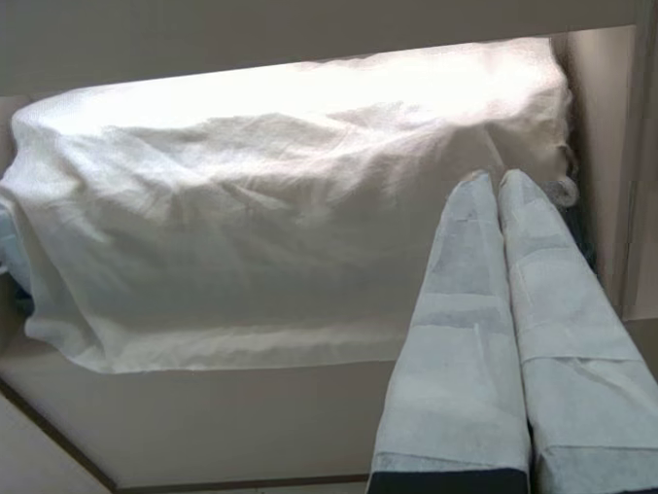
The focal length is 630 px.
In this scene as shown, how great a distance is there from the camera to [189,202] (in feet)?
2.707

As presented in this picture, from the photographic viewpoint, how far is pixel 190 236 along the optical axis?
2.760ft

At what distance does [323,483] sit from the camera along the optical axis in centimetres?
111.9

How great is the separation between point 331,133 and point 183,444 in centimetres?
56.0

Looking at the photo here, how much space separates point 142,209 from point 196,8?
388 mm

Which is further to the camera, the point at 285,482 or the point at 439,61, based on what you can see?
the point at 285,482

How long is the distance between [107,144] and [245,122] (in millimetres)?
185

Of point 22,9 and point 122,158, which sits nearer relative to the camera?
point 22,9

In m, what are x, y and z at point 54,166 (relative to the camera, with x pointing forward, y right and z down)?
(0.893, -0.349, -0.106)

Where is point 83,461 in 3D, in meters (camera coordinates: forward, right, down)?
(1.102, -0.383, 0.342)

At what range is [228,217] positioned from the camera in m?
0.816

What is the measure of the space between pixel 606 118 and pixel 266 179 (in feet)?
1.336

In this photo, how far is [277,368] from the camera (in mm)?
839

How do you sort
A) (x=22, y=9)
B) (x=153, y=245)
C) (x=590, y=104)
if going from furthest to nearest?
(x=153, y=245) > (x=590, y=104) > (x=22, y=9)

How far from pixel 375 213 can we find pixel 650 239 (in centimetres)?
37.9

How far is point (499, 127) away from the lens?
2.294 feet

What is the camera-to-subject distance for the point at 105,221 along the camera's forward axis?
86.0 centimetres

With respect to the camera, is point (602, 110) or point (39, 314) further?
point (39, 314)

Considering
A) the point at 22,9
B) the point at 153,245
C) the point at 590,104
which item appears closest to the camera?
the point at 22,9

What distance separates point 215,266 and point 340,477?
481 mm

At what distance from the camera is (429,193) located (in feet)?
2.407

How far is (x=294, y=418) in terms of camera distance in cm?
95.5

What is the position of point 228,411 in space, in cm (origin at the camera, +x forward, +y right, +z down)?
(95.6, -13.7, 23.7)
